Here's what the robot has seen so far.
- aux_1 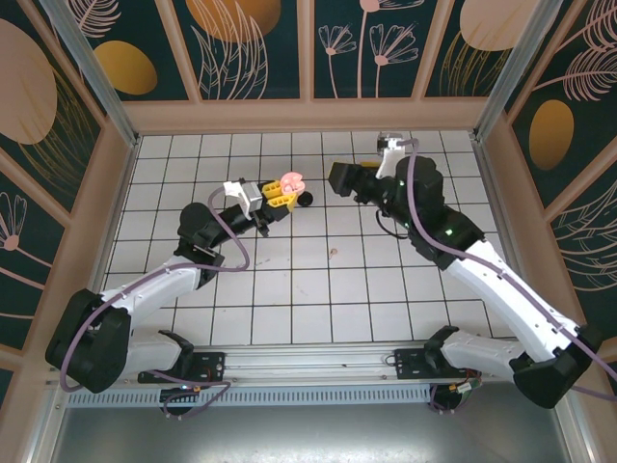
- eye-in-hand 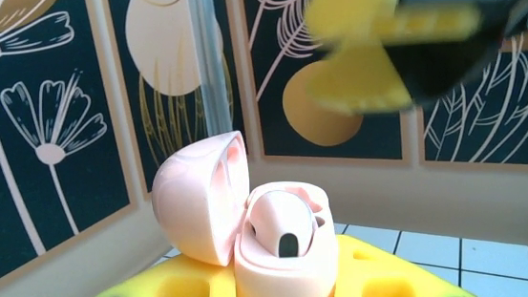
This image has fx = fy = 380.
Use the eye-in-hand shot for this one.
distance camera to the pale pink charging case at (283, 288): 0.06 metres
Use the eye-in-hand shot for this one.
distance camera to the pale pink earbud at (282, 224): 0.07 metres
